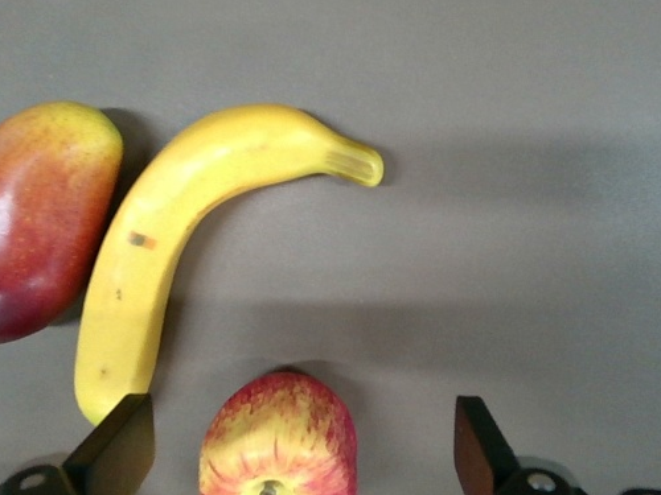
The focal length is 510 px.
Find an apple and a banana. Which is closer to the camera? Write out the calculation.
Apple: pixel (278, 456), depth ≈ 20.0 cm
Banana: pixel (173, 238), depth ≈ 22.6 cm
Comparison: 20.0 < 22.6
Answer: apple
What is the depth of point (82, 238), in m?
0.228
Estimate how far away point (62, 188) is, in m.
0.217
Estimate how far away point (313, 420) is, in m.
0.211
